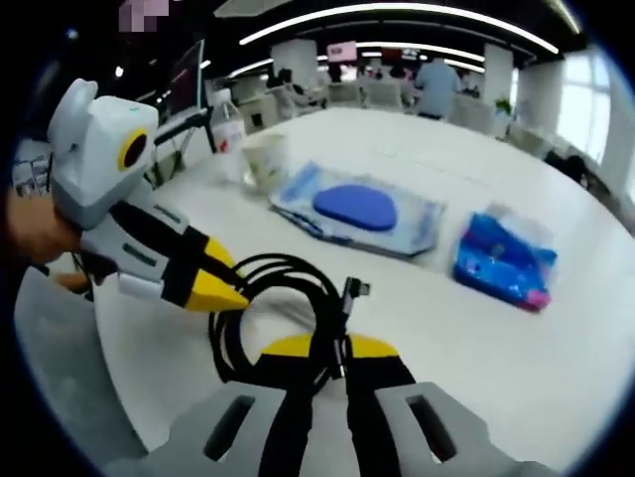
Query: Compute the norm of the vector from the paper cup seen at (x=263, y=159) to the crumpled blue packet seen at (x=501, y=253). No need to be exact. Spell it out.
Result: thirty-two centimetres
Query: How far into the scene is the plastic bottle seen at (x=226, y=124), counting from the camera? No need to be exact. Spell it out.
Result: twenty-eight centimetres
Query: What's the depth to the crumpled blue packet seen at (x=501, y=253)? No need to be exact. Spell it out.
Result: seventeen centimetres
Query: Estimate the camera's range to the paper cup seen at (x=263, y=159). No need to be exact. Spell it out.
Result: twenty-seven centimetres
